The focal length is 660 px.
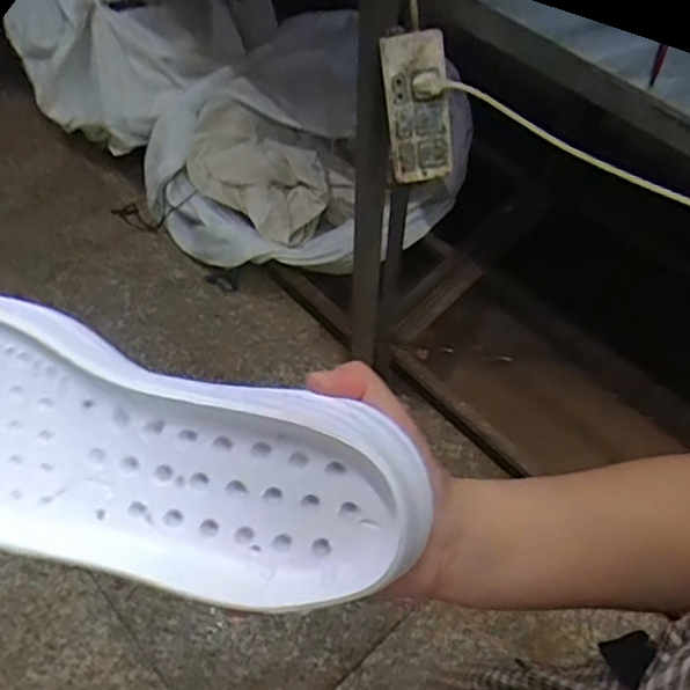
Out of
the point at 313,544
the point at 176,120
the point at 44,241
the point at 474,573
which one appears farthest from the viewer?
the point at 44,241

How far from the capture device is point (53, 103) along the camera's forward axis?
1.967m

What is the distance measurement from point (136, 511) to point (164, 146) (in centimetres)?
164.7

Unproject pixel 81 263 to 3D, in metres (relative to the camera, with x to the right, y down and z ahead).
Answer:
(-0.743, -0.230, 1.862)

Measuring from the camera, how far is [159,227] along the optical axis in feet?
6.321

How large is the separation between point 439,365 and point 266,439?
134.2 centimetres

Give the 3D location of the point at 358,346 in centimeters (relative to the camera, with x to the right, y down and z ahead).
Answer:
(3.3, 0.4, 162.8)

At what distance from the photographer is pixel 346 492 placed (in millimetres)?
278

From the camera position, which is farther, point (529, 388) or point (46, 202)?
point (46, 202)

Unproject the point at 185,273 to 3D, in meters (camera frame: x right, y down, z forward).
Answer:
(-0.436, -0.195, 1.809)

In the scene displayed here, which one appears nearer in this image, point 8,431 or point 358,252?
point 8,431

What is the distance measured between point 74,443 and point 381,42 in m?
0.714

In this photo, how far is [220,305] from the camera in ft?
5.732

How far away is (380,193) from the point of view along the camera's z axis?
3.828 feet

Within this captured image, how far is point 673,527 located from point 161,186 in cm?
171.6

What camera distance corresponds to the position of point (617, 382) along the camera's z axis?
1.458 meters

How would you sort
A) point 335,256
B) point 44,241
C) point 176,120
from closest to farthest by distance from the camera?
point 335,256
point 176,120
point 44,241

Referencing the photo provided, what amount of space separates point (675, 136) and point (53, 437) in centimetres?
62.6

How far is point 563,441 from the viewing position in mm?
1528

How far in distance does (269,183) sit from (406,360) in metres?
0.561

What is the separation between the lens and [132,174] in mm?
2007

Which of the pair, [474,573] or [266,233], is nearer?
[474,573]

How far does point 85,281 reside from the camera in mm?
1821
